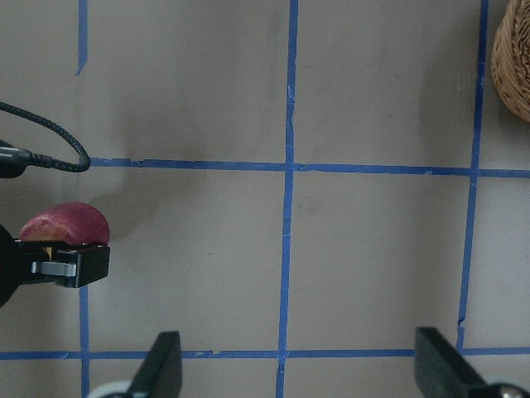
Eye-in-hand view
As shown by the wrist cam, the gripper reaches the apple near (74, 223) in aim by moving up.
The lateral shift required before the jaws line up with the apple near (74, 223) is 19.8 cm to the left.
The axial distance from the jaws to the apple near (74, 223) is 20.8 cm.
